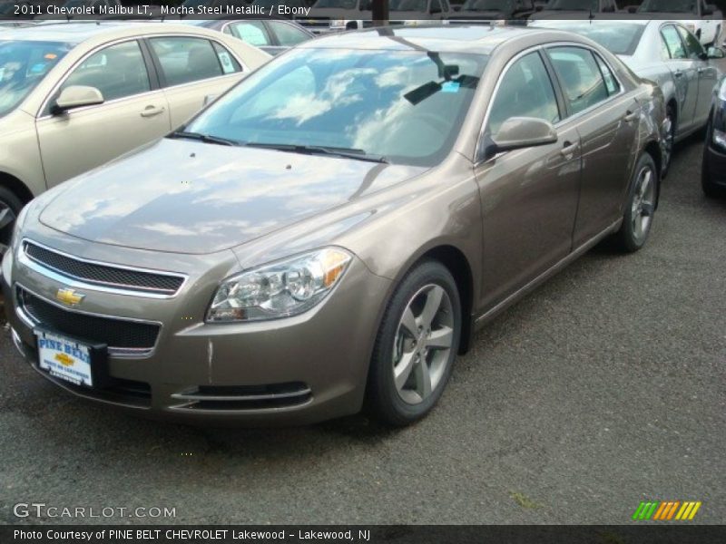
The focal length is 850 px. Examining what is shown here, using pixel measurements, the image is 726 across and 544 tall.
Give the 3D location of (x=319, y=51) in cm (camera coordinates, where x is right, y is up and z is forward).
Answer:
(-24, 124, 476)

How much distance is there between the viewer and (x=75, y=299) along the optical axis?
311cm

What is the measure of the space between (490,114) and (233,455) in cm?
201

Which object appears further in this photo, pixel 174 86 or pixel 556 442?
pixel 174 86

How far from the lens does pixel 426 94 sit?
4.14m

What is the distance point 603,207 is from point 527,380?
5.36 ft

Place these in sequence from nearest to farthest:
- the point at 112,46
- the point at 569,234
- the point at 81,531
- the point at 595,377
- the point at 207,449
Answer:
the point at 81,531, the point at 207,449, the point at 595,377, the point at 569,234, the point at 112,46

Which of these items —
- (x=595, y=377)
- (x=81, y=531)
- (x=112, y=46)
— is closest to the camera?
(x=81, y=531)

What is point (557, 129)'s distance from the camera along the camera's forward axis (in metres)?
4.60

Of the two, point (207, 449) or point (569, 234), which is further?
point (569, 234)

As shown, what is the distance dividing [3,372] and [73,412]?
2.15 ft

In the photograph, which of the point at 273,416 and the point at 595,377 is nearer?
the point at 273,416

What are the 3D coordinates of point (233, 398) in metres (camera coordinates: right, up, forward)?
(-0.47, -0.46, 3.07)

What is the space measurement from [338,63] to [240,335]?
2.06m

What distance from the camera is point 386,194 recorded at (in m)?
3.52

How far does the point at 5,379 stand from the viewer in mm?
4051

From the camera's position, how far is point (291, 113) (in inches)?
170

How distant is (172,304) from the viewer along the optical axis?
2.97 metres

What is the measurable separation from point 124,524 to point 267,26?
31.6ft

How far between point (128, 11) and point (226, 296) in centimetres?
1912

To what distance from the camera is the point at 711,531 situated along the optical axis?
2941 mm

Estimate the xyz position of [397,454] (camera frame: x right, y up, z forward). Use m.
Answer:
(0.14, -0.73, 3.39)

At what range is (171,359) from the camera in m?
3.00
